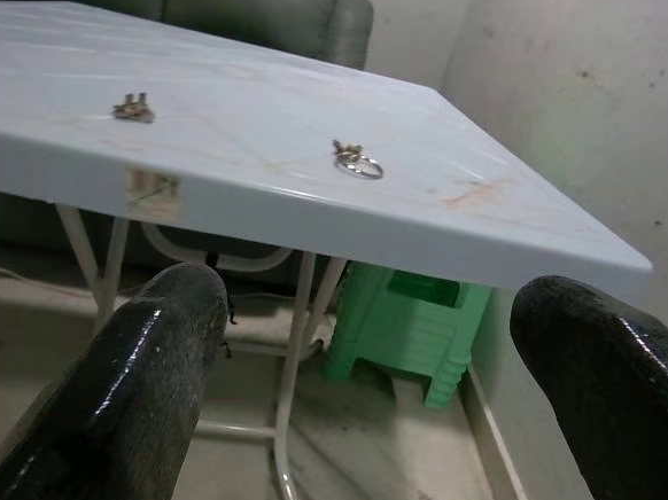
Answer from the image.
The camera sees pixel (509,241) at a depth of 33.3 centimeters.
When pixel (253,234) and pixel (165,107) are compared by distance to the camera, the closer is pixel (253,234).
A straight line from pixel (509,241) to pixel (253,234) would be 18.0 centimeters long.
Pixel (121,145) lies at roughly 30.6 centimeters from the camera.
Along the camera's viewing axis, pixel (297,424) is 95.1 centimeters out.
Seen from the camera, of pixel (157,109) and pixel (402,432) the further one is pixel (402,432).
